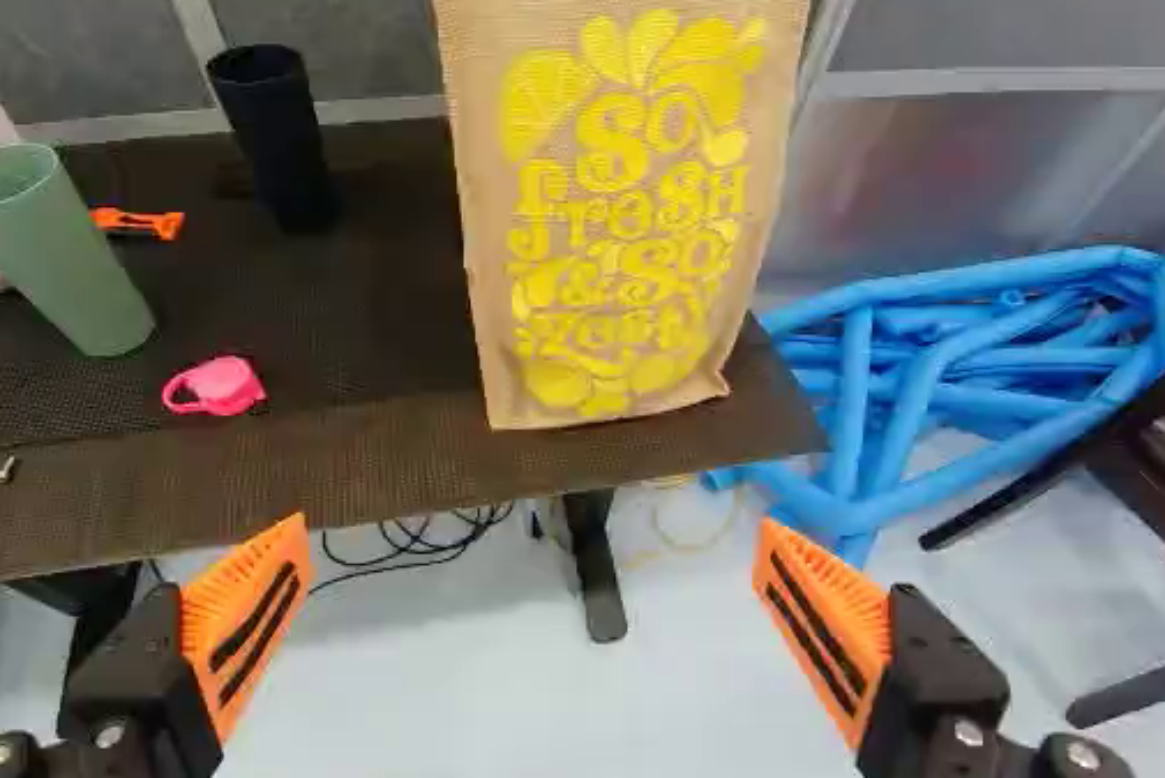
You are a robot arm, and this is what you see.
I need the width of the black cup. Around 7.7 cm
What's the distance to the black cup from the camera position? Around 56.5 cm
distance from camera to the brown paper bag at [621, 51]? Around 28.5 cm
